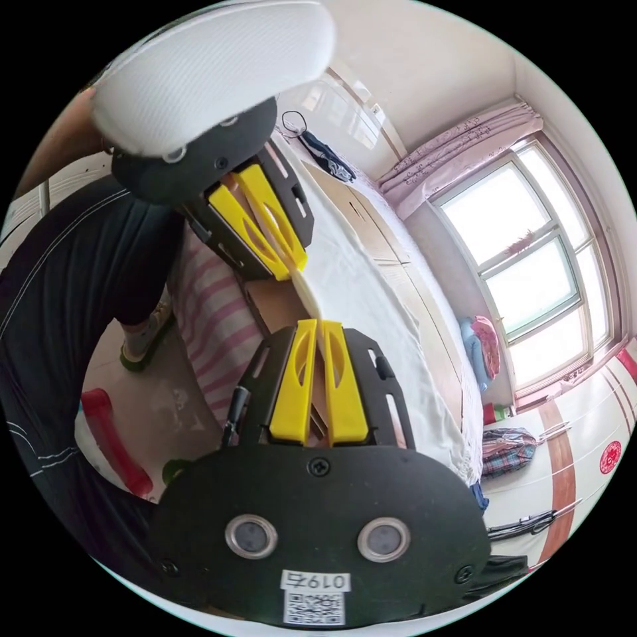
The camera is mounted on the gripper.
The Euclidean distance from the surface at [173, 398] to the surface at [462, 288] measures 3401 millimetres.
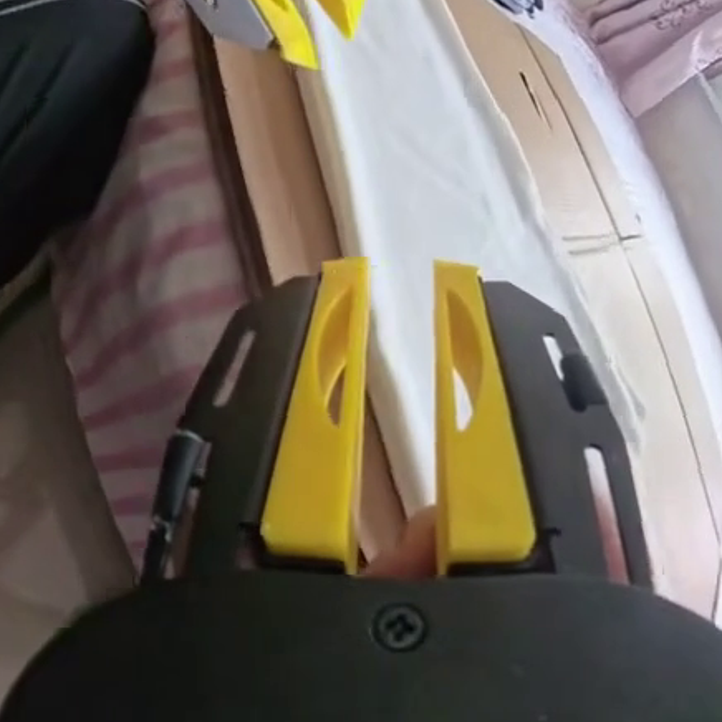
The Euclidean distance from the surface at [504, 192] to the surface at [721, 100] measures 2973 millimetres.
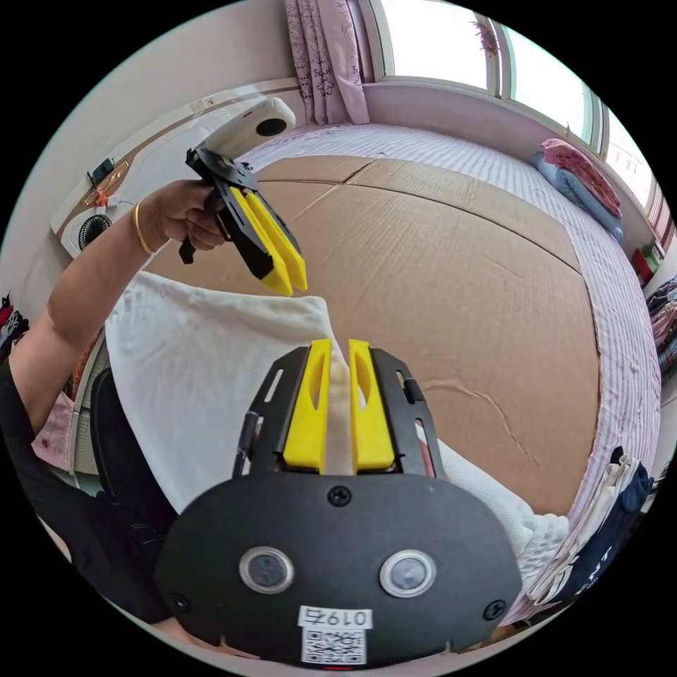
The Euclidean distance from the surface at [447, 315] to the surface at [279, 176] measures 830 millimetres.
